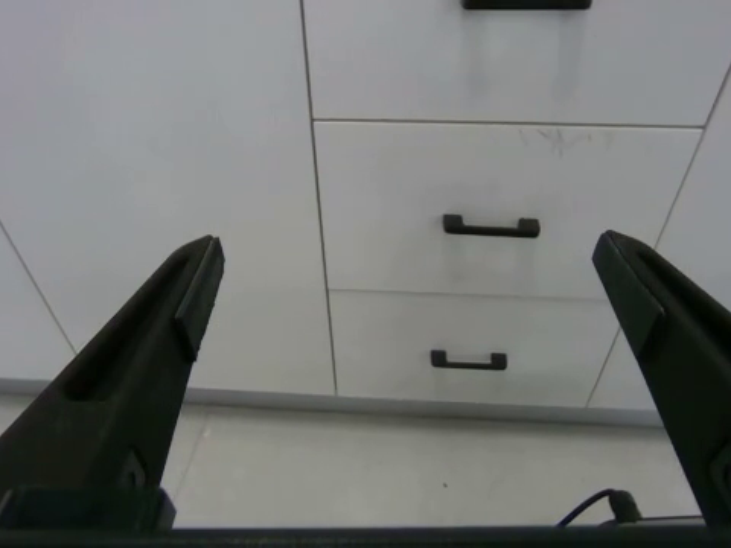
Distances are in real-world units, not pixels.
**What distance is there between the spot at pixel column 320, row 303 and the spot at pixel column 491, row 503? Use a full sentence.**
The segment joining the spot at pixel column 320, row 303 and the spot at pixel column 491, row 503 has a length of 37.7 cm.

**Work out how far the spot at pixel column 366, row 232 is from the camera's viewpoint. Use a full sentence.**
From where the picture was taken, the spot at pixel column 366, row 232 is about 56.4 cm away.

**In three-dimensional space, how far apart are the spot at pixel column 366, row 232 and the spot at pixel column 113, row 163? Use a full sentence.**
The real-world distance between the spot at pixel column 366, row 232 and the spot at pixel column 113, row 163 is approximately 27.5 cm.

